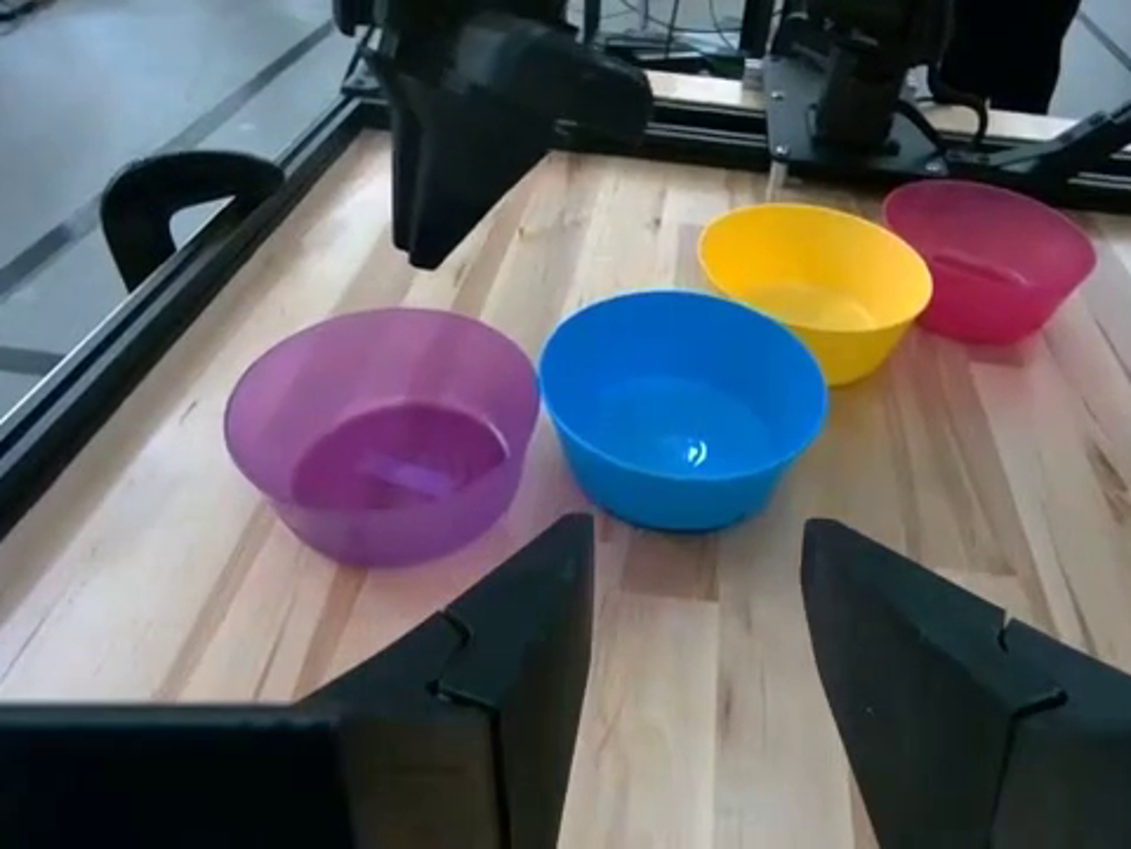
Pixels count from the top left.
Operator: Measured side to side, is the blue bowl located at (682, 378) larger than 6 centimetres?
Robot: Yes.
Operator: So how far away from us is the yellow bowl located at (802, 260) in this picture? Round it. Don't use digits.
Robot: Forty-five centimetres.
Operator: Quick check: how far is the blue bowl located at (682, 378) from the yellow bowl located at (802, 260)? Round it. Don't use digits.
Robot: Thirteen centimetres.
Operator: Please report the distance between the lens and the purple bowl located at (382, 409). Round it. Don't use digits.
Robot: Thirty-six centimetres.
